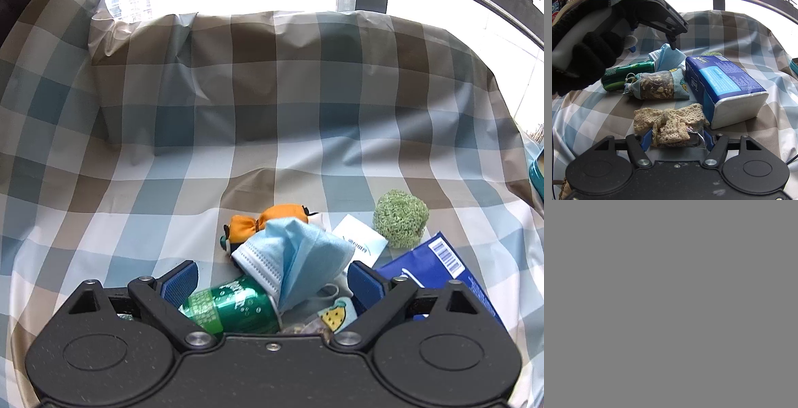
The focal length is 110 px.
| less depth (the drawstring sachet at 656,86 vs the blue tissue pack at 725,88) | The blue tissue pack |
| the green can at 624,75 depth (from camera) | 243 millimeters |
| nearest pick (pixel 616,161, pixel 722,47) | Pixel 616,161 |
| d_depth(pixel 637,41, pixel 648,25) | 322 millimeters |
| pixel 725,68 camera depth | 188 millimeters |
| which farther pixel 591,74 vs pixel 658,105 | Pixel 658,105 |
| point-to-point distance the blue tissue pack at 725,88–the drawstring sachet at 656,86 | 124 millimeters |
